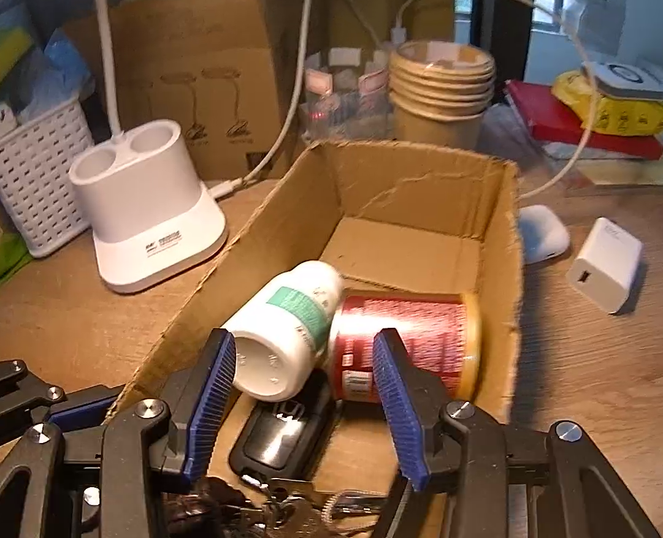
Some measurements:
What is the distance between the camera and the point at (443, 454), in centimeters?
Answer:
7.3 cm
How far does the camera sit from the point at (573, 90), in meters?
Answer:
0.301 m
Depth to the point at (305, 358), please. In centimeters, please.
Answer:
15.4 cm
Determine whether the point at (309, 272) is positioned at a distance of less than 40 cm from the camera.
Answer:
yes
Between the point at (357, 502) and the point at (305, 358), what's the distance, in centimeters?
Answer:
7.2 cm
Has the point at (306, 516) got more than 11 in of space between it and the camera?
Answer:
no
